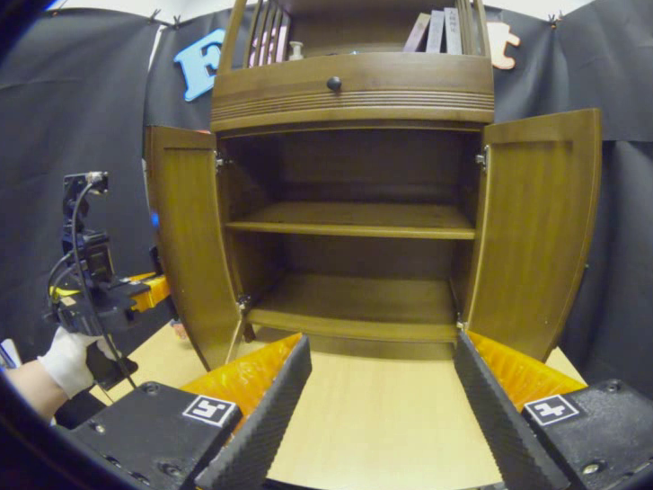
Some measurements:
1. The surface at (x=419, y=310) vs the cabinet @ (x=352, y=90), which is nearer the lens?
cabinet @ (x=352, y=90)
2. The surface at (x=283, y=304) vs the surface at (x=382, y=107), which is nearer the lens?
surface at (x=382, y=107)
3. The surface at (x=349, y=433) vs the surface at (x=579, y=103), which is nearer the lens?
surface at (x=349, y=433)
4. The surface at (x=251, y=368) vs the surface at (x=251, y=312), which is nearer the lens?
surface at (x=251, y=368)
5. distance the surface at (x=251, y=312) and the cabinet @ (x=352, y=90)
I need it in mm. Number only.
636
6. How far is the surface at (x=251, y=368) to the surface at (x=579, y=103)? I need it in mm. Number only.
1308
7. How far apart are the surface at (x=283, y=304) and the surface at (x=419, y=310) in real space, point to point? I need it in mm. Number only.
365
